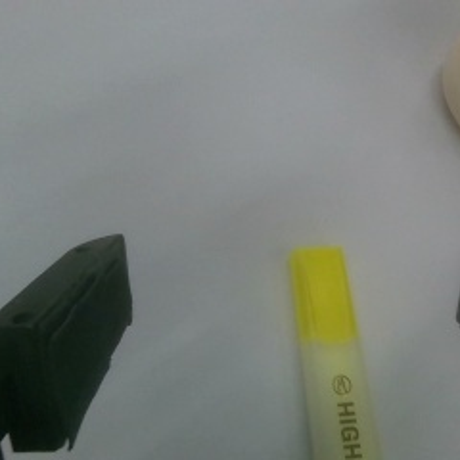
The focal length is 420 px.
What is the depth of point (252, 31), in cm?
24.5
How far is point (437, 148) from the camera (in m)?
0.227
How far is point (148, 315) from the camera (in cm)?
17.3
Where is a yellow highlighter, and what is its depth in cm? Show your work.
Location: (336, 388)
Opposite edges: (301, 358), (360, 351)
Size in the image = sqrt((360 - 301)^2 + (358 - 351)^2) = 59 px
Actual size ≈ 2.4 cm
Distance = focal length * actual size / size in the image = 420 * 2.4 / 59 = 17.1 cm
